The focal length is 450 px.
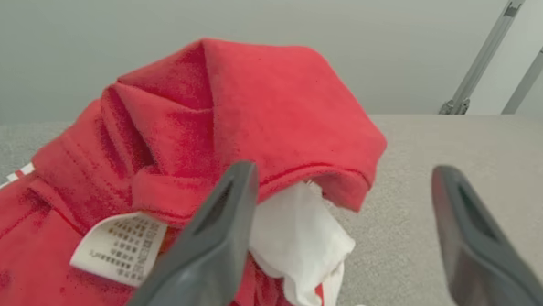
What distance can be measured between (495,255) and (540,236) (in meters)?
0.391

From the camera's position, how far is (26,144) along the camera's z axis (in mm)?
347

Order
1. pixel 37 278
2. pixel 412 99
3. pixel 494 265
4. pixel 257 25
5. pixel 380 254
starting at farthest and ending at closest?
pixel 412 99 → pixel 257 25 → pixel 380 254 → pixel 37 278 → pixel 494 265

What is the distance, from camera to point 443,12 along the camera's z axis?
0.961 meters

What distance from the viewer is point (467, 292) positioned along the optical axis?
0.258 ft

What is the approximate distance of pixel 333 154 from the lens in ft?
0.420

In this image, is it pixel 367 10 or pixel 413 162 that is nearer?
pixel 413 162

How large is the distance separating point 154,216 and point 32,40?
0.537 meters

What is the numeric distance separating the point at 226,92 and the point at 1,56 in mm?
542

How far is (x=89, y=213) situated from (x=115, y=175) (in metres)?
0.016

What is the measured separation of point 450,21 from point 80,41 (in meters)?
0.771

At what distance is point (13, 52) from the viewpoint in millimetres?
589

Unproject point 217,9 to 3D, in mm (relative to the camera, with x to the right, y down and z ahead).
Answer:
(-79, -213, 687)

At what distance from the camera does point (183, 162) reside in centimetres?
15.5

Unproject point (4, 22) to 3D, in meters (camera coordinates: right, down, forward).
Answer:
(-0.305, -0.151, 0.565)

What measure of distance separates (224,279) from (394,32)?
915 millimetres

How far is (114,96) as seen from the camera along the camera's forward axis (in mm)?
177

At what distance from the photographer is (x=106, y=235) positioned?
160 millimetres

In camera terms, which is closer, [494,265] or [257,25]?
[494,265]

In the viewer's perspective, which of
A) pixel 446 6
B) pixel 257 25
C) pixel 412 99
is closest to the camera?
pixel 257 25

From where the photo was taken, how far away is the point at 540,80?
104.0 cm

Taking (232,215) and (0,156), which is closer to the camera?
(232,215)

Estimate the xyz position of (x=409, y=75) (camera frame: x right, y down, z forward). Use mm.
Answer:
(326, -186, 1033)
